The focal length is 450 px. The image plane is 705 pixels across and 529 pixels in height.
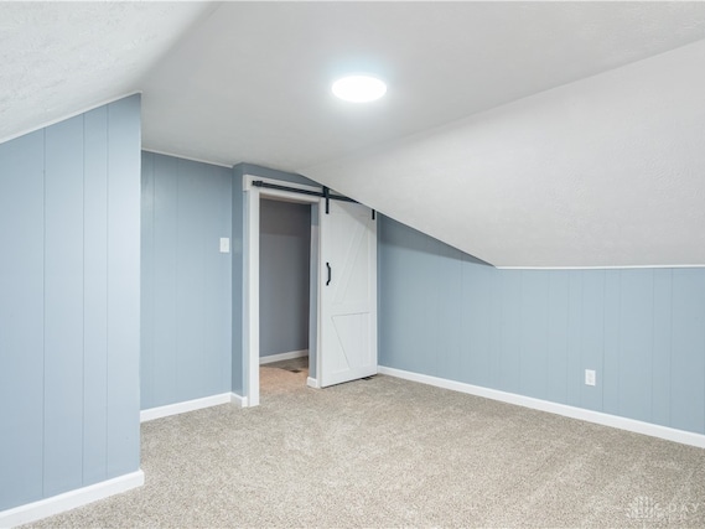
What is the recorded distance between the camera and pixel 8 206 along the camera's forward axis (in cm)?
206

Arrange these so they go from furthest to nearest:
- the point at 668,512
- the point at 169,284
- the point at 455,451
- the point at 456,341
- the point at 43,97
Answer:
the point at 456,341 → the point at 169,284 → the point at 455,451 → the point at 668,512 → the point at 43,97

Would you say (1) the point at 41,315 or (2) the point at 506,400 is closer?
(1) the point at 41,315

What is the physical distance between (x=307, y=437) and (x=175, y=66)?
2.34 m

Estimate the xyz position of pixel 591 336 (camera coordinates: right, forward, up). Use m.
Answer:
(1.82, 3.37, -0.55)

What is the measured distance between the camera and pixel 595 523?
200cm

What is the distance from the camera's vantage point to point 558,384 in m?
3.54

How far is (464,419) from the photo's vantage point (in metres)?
3.39

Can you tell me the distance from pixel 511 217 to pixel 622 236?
0.69 metres

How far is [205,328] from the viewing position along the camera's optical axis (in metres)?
3.76

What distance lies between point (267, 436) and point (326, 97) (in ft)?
7.25

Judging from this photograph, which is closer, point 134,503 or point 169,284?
point 134,503

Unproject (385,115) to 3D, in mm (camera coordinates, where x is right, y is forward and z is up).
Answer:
(189, 2525, 832)

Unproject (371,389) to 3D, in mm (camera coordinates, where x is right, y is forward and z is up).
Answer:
(179, 4262, -1182)

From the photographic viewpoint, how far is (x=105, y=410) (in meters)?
2.30

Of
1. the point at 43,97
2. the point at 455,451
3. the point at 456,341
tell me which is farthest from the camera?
the point at 456,341

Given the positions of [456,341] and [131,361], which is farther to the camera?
[456,341]

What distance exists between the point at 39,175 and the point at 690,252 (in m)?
3.61

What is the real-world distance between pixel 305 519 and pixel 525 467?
4.27ft

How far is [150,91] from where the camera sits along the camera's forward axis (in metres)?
2.31

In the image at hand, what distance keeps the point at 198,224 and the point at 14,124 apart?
1875mm

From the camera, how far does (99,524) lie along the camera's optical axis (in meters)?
2.05

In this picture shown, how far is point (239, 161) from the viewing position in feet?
12.3
